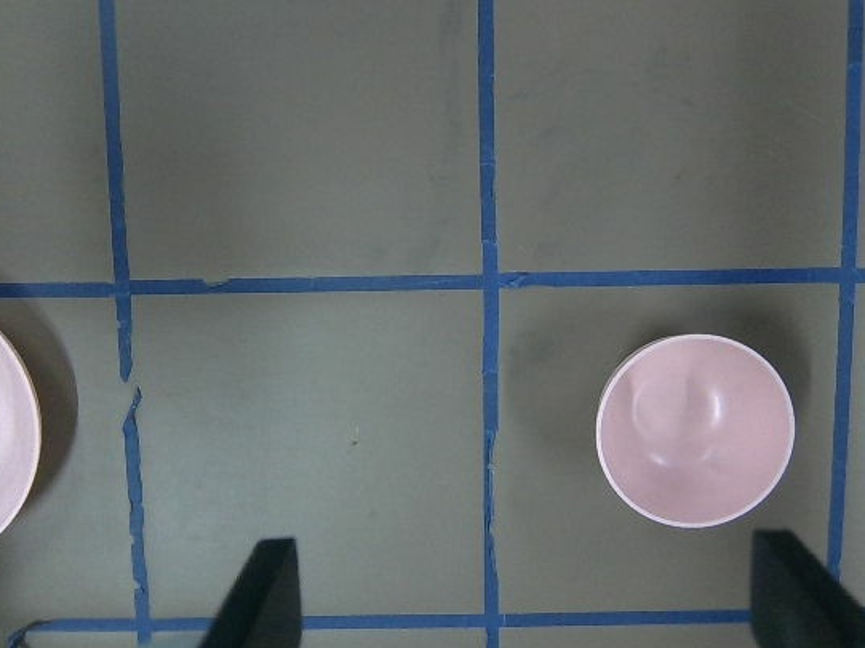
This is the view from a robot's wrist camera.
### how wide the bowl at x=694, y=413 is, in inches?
~4.7 inches

